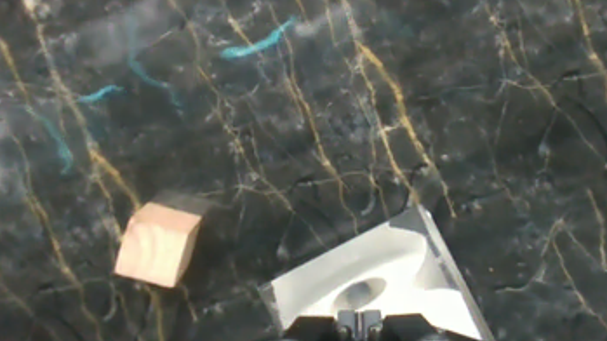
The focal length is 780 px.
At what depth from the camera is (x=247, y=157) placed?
0.405m

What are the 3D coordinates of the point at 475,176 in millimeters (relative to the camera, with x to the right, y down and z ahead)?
(88, 3, 397)

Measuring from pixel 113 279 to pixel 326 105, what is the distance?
0.143m

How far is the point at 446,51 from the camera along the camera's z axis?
1.264 ft

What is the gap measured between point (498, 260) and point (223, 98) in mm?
164

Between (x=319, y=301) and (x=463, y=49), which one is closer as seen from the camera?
(x=463, y=49)

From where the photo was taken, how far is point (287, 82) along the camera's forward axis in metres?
0.395

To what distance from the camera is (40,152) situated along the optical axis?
413 mm

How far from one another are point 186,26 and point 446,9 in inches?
5.09

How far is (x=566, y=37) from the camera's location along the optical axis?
37.9 centimetres

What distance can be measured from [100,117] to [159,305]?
0.102 meters

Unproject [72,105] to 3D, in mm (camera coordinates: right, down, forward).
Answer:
(-116, -33, 406)

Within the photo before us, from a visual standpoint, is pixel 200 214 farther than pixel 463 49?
Yes

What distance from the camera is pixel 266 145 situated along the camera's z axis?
1.322ft

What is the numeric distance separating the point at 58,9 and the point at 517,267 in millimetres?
266

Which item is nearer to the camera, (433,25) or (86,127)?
(433,25)

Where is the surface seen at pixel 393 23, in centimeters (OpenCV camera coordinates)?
(4.5, -7.3, 38.4)

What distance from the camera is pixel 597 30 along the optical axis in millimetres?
376

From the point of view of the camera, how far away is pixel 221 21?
1.284 feet

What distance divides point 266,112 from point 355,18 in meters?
0.065

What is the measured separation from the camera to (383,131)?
15.62 inches
